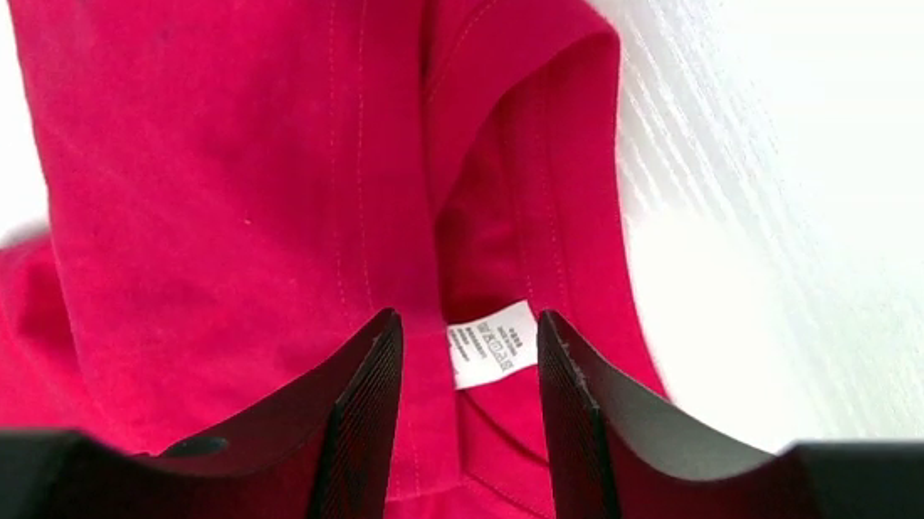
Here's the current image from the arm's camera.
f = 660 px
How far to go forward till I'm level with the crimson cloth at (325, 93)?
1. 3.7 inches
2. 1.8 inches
2
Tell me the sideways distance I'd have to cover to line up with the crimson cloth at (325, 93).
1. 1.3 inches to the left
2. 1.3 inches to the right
1
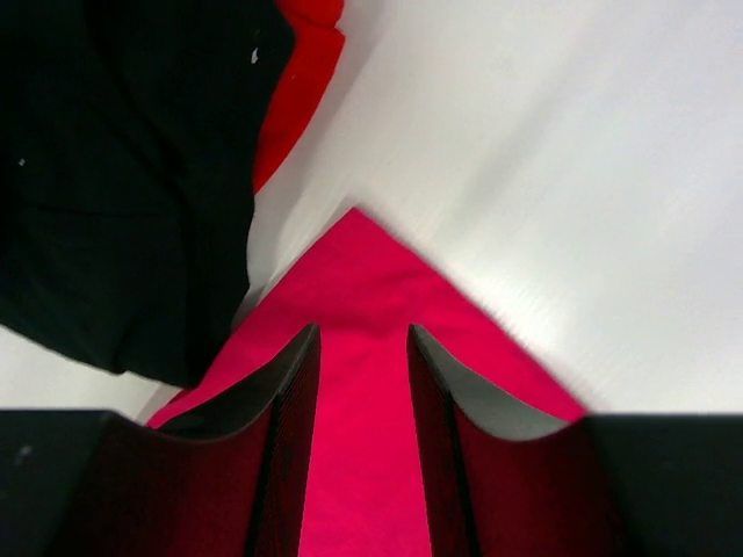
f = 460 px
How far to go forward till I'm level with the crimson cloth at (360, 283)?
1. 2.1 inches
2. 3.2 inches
2
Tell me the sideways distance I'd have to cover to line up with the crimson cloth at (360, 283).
0.1 inches to the left.
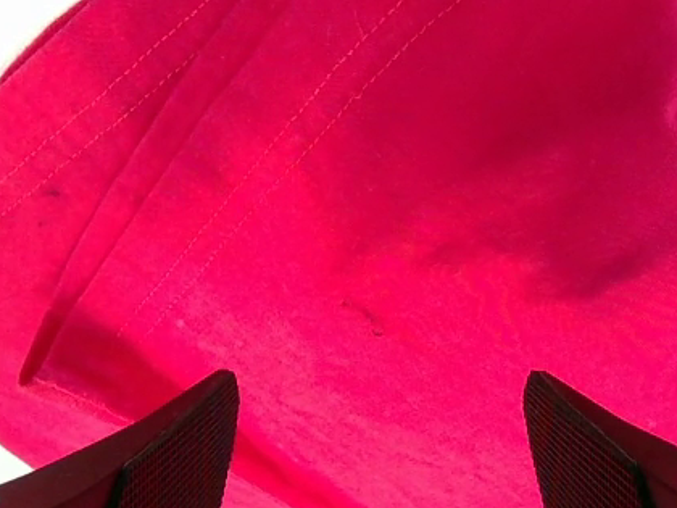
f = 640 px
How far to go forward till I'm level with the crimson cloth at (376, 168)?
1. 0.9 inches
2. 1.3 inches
2
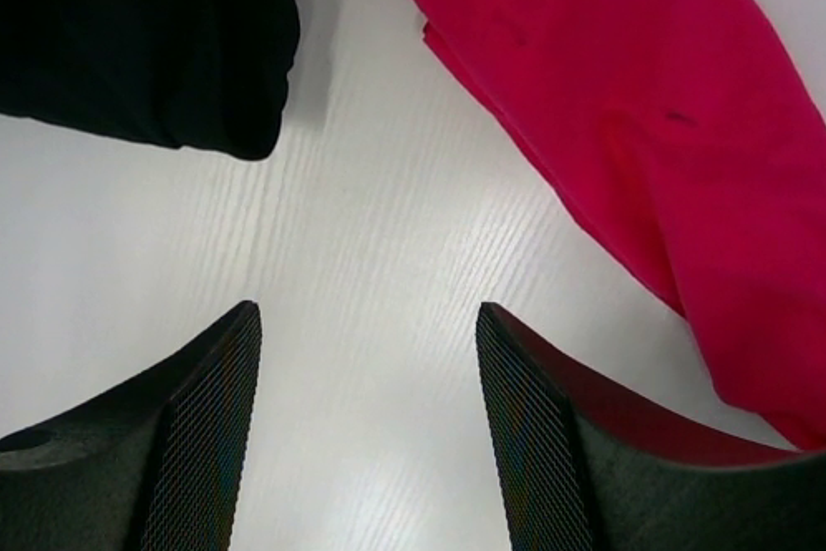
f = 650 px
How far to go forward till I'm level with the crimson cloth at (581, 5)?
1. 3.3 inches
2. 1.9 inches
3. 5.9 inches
3
